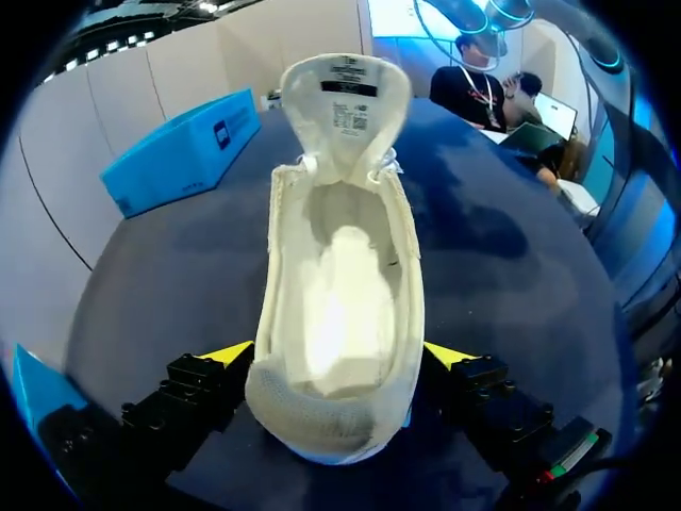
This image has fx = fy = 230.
Question: how far away is the table @ (511, 287) from pixel (329, 142)
Reply in plain English.
Answer: My estimate is 214 millimeters.

Question: Kindly provide the distance between pixel (264, 281) and pixel (498, 352). Reply in plain English.
Answer: Somewhere around 226 millimeters.

Question: Judging by depth only, is pixel (505, 191) nearer to the viewer than the table @ (511, 287)? True or false?
Answer: false

